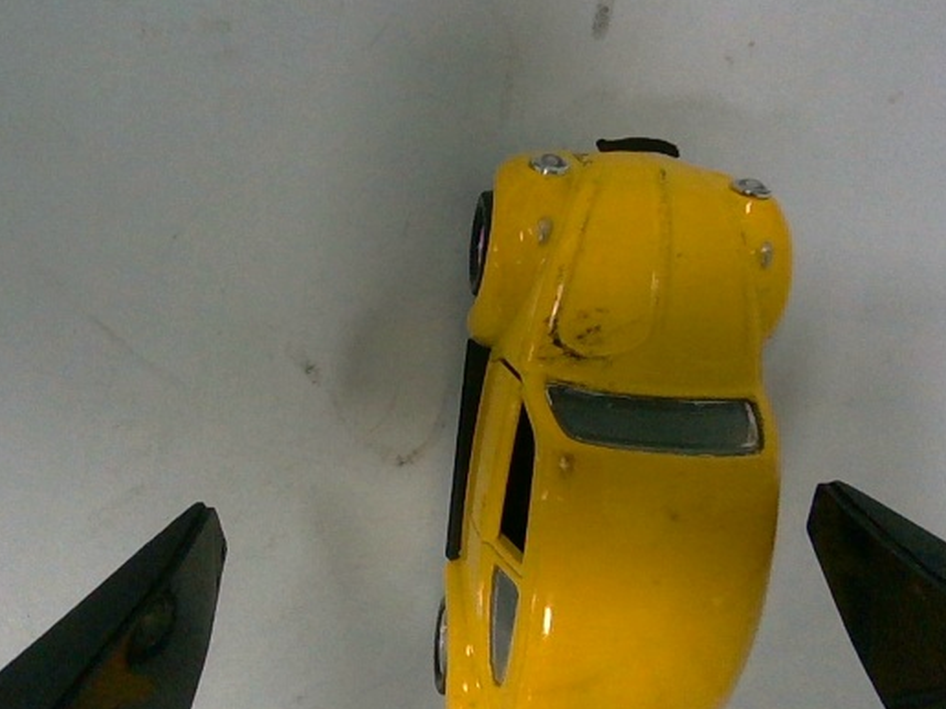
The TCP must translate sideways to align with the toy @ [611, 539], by 1.4 centimeters right.
